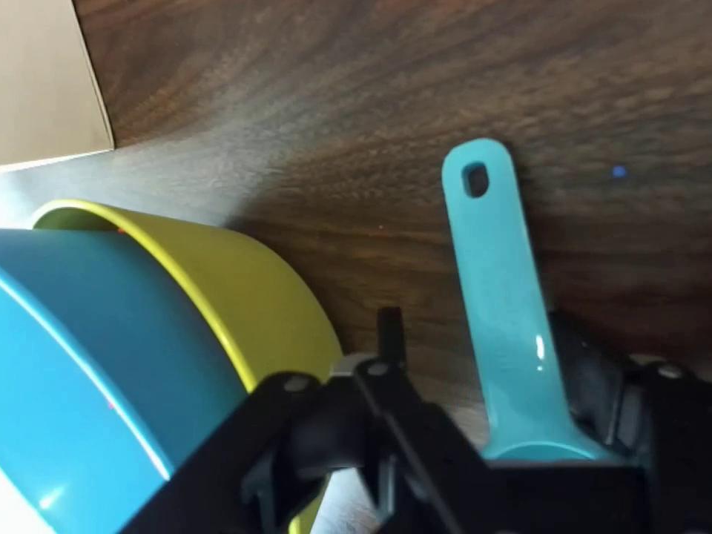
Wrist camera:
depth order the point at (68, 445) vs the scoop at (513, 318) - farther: point at (68, 445)
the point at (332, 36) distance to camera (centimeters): 18.3
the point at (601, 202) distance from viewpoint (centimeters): 14.5
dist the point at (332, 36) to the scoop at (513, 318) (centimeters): 11.1
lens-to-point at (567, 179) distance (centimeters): 14.8
